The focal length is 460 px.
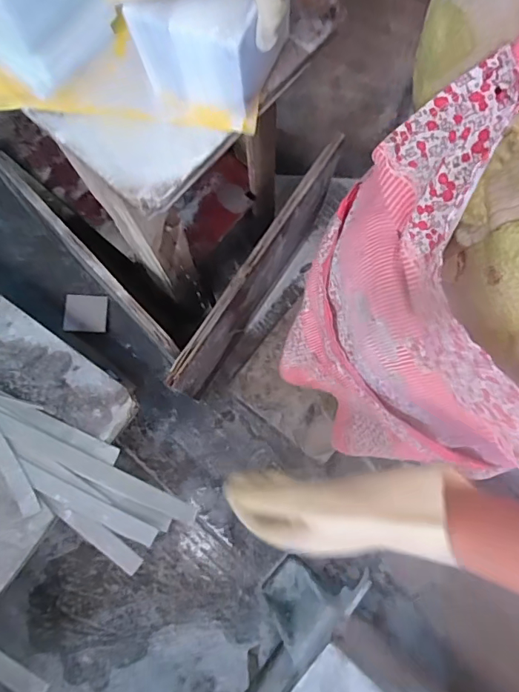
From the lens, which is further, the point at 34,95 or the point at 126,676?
the point at 126,676

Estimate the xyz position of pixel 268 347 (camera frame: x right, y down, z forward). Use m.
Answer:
(0.024, 0.003, 1.183)

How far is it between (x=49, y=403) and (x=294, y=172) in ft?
2.795

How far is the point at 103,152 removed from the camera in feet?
1.479

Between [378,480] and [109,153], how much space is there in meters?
0.385

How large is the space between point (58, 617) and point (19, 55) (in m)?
1.166

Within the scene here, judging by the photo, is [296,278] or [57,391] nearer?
[57,391]

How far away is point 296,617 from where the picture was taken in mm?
1072

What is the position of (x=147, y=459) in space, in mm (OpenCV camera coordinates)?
(-276, 282, 1151)

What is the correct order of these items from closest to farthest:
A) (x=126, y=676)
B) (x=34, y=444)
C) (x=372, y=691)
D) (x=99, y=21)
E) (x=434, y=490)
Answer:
(x=434, y=490)
(x=99, y=21)
(x=372, y=691)
(x=34, y=444)
(x=126, y=676)

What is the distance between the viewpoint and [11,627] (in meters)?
1.090

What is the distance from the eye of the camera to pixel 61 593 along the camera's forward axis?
3.658ft

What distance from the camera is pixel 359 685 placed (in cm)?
76.0

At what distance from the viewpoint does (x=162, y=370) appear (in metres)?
1.156

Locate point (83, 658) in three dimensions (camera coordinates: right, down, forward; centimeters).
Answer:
(-41.2, 73.2, 108.8)

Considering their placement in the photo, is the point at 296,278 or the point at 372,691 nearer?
the point at 372,691

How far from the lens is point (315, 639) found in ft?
2.916

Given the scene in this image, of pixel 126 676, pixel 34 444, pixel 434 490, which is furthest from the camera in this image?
pixel 126 676

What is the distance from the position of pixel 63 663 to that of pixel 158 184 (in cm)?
115.6

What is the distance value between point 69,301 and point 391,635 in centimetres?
111.1

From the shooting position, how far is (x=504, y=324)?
0.185 meters

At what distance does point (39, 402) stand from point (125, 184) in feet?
2.076

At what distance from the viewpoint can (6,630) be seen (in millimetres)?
1093
